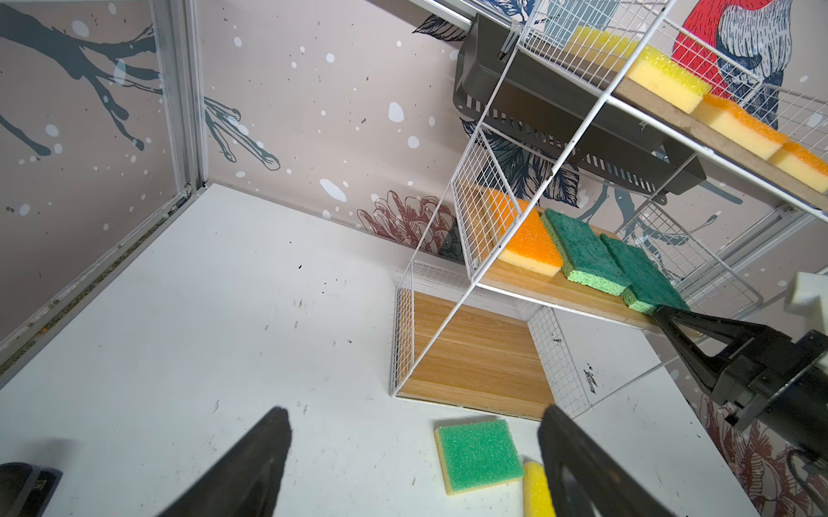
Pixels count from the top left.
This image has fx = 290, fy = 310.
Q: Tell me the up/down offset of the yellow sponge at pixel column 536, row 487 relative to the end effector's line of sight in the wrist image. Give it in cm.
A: 35.5 cm down
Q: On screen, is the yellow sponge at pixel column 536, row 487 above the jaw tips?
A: no
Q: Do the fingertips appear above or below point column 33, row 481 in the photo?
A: above
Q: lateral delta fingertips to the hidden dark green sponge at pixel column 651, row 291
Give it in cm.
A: 28.1 cm right
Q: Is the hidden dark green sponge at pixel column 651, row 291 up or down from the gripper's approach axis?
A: down
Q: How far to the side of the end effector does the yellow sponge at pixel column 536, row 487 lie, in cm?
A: 17.0 cm right
